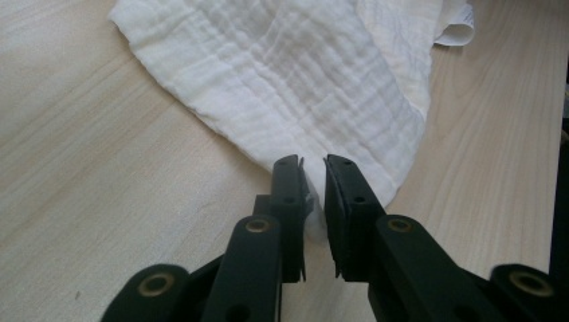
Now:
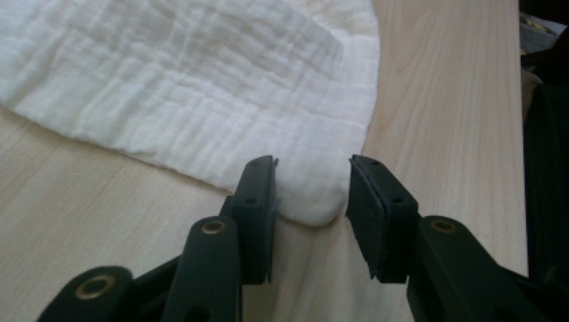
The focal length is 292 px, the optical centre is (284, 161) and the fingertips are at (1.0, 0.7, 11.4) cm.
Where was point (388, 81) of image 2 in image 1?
[448, 102]
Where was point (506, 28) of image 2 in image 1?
[554, 81]
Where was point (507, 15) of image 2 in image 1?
[556, 70]
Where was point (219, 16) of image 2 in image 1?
[310, 22]
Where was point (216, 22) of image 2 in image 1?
[306, 27]
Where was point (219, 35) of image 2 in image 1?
[304, 40]
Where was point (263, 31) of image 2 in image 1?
[345, 45]
